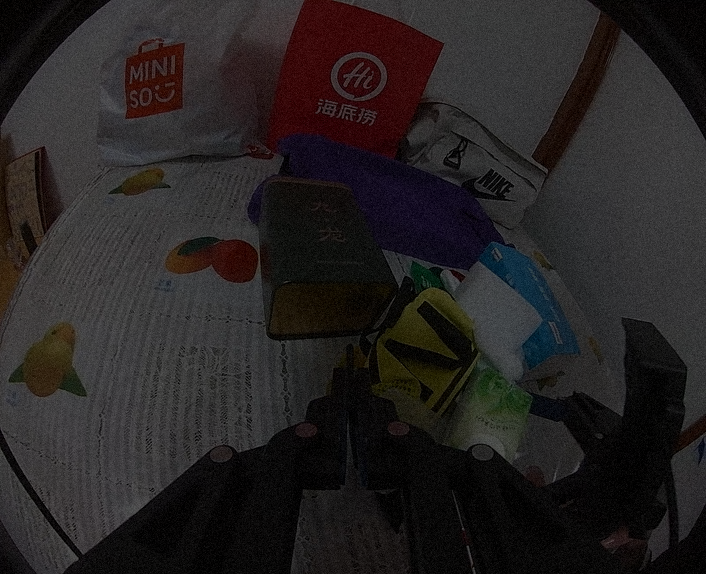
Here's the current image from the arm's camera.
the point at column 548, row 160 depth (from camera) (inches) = 21.4
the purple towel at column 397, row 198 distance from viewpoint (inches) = 14.8
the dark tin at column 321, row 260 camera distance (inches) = 6.1
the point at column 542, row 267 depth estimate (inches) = 18.1
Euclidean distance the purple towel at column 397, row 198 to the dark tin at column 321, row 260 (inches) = 10.8
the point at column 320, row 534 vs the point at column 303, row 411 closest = point at column 320, row 534
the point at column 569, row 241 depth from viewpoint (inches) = 21.6
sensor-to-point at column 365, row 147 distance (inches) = 15.6
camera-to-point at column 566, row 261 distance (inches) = 22.2
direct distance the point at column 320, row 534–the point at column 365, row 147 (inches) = 19.2
